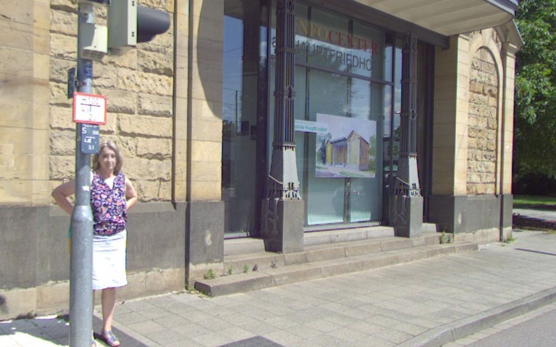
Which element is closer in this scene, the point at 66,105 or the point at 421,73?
the point at 66,105

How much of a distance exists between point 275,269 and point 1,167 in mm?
3664

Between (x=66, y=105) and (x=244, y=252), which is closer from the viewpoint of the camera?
(x=66, y=105)

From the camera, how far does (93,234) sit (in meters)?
4.34

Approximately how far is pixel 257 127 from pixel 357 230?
8.28 feet

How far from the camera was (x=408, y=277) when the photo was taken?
7958 mm

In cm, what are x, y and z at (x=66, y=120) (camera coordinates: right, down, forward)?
(-213, -52, 534)

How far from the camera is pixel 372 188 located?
10.6 metres

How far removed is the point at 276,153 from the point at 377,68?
143 inches

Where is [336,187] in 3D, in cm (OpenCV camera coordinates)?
(101, 25, 977)

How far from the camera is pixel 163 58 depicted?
6191 millimetres

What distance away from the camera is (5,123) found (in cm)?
480

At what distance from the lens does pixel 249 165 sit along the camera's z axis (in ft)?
29.0

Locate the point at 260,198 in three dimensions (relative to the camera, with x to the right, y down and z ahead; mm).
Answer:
(-266, 354, 8163)

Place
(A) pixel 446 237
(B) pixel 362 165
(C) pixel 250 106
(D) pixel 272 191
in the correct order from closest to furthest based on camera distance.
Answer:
1. (D) pixel 272 191
2. (C) pixel 250 106
3. (B) pixel 362 165
4. (A) pixel 446 237

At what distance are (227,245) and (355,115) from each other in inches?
159

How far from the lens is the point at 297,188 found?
7910 millimetres

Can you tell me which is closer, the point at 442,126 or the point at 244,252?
the point at 244,252

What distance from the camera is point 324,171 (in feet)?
30.0

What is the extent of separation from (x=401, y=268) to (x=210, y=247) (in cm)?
339

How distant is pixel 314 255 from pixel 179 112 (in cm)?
297

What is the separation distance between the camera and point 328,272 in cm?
776

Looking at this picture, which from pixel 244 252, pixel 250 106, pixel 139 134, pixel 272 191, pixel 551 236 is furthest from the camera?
pixel 551 236
